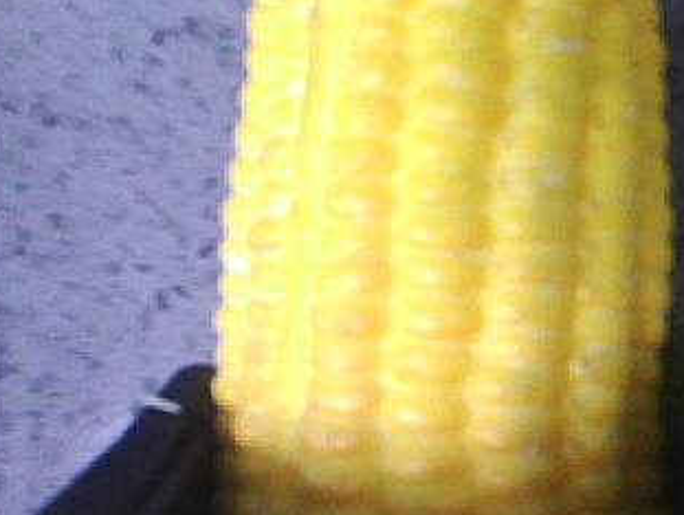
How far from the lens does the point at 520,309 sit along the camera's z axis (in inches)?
3.87

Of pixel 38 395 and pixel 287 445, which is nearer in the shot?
pixel 287 445

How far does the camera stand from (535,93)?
0.100 m

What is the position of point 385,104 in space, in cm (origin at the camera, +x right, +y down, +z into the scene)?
(0.4, -1.4, 10.0)

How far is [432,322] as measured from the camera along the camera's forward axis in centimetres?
9.7

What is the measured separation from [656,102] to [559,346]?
0.030 meters

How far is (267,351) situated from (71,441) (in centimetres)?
8.1

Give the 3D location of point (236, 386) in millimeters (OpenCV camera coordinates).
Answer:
(-10, 12, 105)

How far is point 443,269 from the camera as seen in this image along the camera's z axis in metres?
0.098

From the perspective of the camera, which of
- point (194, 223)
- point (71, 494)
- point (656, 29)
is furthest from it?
point (194, 223)

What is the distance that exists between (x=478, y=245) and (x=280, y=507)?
29 mm

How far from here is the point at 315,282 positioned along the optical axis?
10.0 cm

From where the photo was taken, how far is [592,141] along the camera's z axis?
0.336 feet

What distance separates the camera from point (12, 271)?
0.179 meters

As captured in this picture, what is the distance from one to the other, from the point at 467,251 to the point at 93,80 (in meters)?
0.097

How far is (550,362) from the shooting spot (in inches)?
3.88

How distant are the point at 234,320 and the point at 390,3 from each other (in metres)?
0.034

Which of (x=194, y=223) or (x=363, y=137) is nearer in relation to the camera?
(x=363, y=137)

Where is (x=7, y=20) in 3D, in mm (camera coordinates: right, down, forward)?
(-55, -39, 181)

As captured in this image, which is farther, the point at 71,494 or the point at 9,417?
the point at 9,417

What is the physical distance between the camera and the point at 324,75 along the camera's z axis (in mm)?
103

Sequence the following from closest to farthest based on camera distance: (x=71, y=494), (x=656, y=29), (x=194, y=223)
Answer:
(x=71, y=494) → (x=656, y=29) → (x=194, y=223)
